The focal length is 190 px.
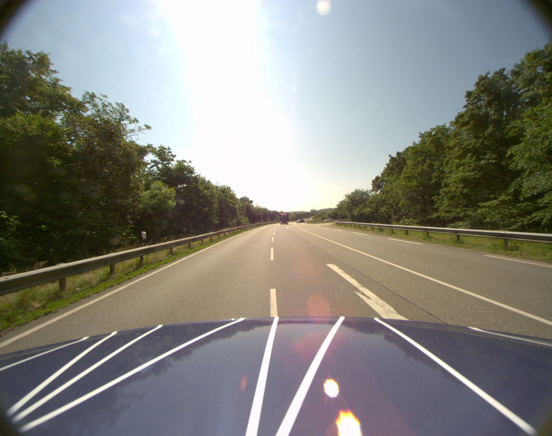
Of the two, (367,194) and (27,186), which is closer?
(27,186)

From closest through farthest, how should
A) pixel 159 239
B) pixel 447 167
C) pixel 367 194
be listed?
pixel 159 239, pixel 447 167, pixel 367 194

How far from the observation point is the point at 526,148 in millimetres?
8610

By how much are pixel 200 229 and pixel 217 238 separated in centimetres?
441

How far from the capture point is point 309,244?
12.0 m

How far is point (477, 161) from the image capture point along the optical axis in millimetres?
17164

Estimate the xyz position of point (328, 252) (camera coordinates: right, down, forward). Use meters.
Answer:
(2.37, 1.51, 9.00)

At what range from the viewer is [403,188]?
1070 inches

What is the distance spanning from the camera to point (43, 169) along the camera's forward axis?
821 cm

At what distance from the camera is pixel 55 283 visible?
12.9 feet

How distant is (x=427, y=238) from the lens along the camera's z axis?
1129 cm

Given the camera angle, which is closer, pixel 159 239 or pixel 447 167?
pixel 159 239

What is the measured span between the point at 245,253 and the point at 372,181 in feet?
188

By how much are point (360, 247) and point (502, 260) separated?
4887 mm

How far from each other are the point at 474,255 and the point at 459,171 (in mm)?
15192

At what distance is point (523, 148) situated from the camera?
8.88m

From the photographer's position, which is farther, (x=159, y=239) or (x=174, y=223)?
(x=159, y=239)

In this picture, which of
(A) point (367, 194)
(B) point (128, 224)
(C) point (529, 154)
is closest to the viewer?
(C) point (529, 154)

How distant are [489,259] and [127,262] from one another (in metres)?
12.1

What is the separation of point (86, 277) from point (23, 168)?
7.73m

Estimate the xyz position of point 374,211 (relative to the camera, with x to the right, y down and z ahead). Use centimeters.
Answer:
(2184, -193, 4346)

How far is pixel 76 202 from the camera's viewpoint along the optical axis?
25.9ft

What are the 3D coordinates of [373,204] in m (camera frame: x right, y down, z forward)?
(21.66, -3.48, 43.55)
